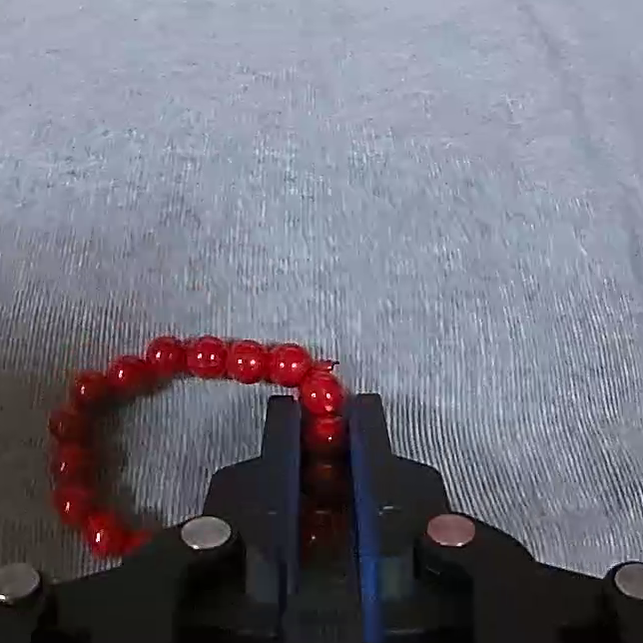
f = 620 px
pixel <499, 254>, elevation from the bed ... 0.0 centimetres
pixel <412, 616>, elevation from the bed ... 3.8 centimetres
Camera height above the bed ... 11.7 centimetres
